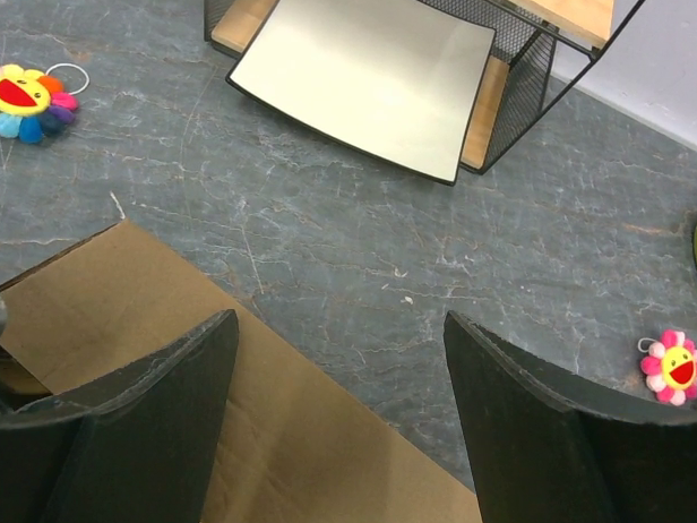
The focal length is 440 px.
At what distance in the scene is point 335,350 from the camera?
34.6 cm

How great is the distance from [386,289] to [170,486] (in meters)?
0.293

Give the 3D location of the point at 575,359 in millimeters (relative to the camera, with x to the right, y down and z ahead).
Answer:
(207, 89, 402)

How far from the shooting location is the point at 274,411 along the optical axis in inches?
5.40

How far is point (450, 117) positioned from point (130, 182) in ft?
0.954

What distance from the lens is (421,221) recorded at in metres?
0.410

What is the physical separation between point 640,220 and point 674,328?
0.122 m

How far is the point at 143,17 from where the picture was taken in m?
0.407

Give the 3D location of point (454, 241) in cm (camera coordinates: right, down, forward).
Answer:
(9.8, -1.8, 41.2)

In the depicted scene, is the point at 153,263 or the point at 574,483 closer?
the point at 574,483

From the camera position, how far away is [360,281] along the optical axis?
1.223 feet

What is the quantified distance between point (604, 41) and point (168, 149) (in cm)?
33.7

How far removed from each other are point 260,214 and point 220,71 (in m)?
0.150

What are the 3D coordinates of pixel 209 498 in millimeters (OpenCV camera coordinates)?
(-38, 65, 121)

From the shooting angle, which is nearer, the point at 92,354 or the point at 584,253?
the point at 92,354

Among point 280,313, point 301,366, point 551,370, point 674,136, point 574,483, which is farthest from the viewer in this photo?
point 674,136

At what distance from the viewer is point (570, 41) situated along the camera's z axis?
11.95 inches

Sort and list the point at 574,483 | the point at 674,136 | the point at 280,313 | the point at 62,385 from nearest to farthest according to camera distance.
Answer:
the point at 574,483 < the point at 62,385 < the point at 280,313 < the point at 674,136

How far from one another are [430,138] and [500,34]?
0.581 ft

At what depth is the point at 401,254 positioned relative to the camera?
39.2 centimetres

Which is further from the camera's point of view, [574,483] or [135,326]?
[135,326]

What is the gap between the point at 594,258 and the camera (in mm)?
451

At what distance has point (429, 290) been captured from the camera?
15.25 inches
